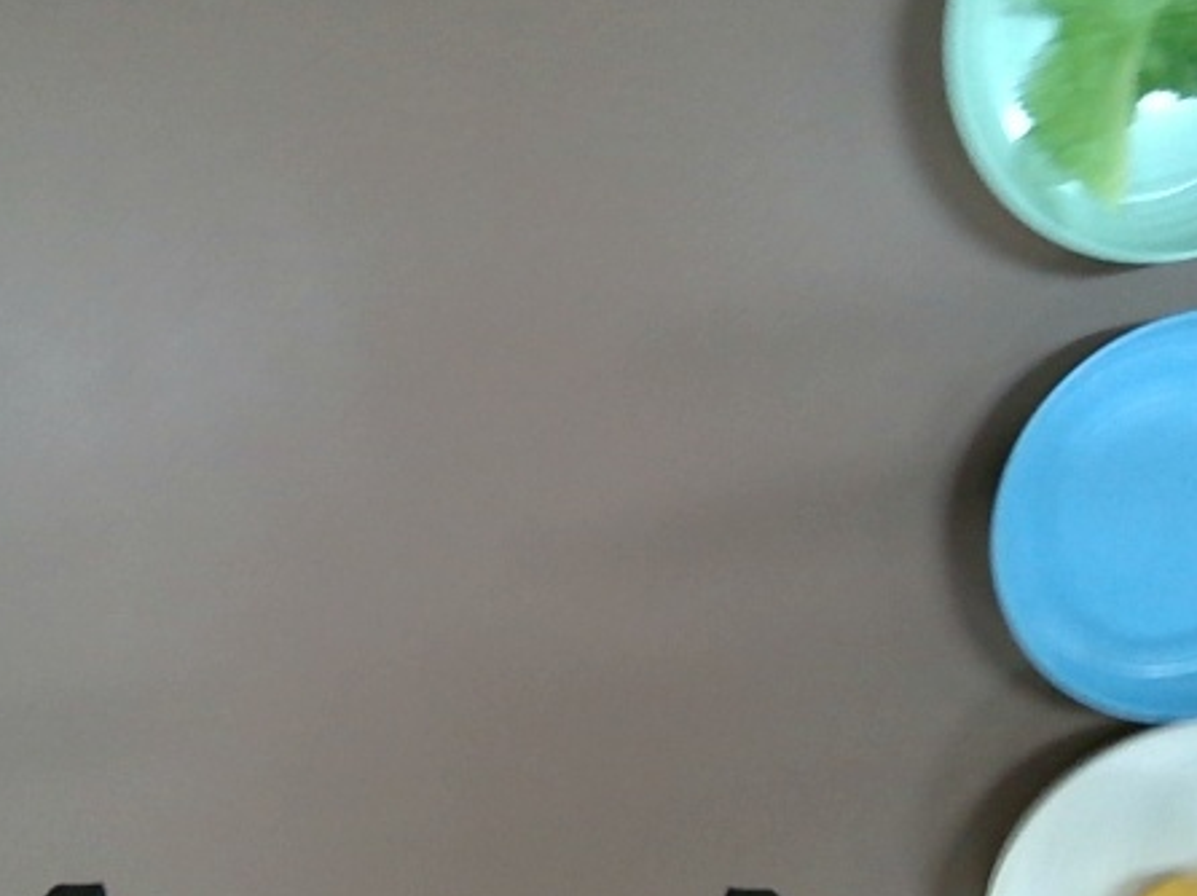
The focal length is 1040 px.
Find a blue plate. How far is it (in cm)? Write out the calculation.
Location: (1160, 521)
Opposite edges: (1160, 320), (1160, 720)
Size in the image = 720 − 320 = 400 px
Actual size ≈ 19.4 cm
Distance from the camera = focal length × actual size / size in the image = 1040 × 19.4 / 400 = 50.4 cm
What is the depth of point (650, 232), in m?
0.484
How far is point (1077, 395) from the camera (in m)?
0.482
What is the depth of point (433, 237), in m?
0.484
